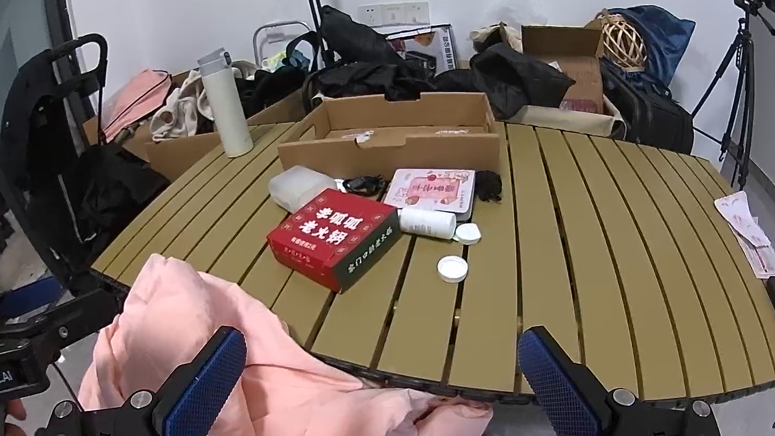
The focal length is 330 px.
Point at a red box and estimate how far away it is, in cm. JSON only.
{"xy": [339, 235], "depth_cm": 32.8}
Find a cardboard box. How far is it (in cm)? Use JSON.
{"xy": [354, 124], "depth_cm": 62.4}
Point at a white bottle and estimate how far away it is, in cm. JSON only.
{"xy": [217, 76], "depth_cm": 50.6}
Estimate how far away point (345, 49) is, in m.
0.873
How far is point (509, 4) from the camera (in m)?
0.817
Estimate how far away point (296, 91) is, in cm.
94.6
